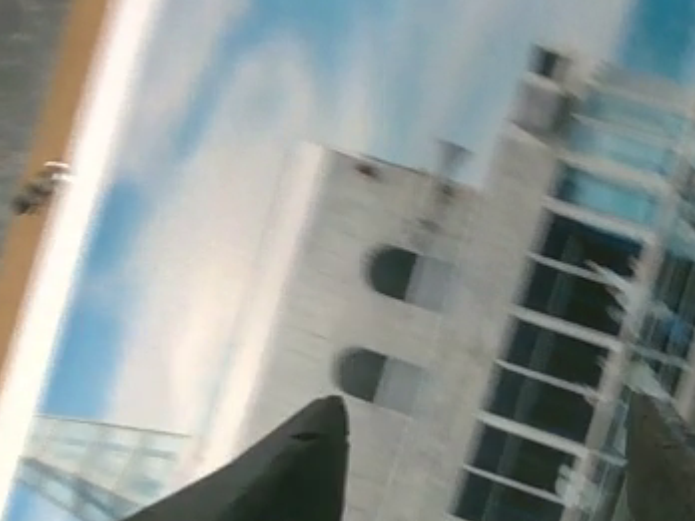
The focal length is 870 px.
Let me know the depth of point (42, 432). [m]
0.31 m
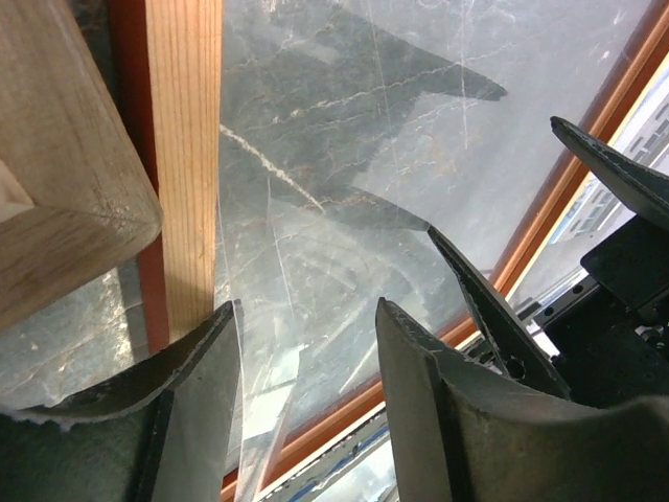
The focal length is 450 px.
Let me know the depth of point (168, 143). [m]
0.09 m
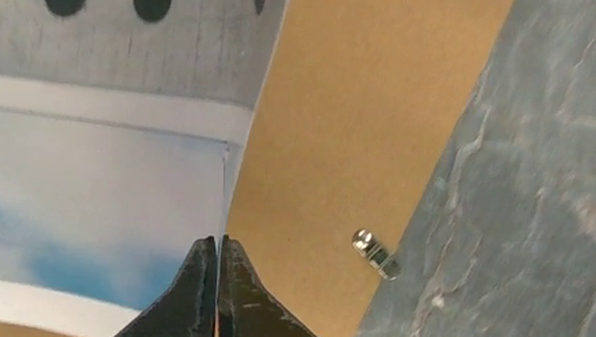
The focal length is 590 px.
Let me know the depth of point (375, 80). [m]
0.24 m
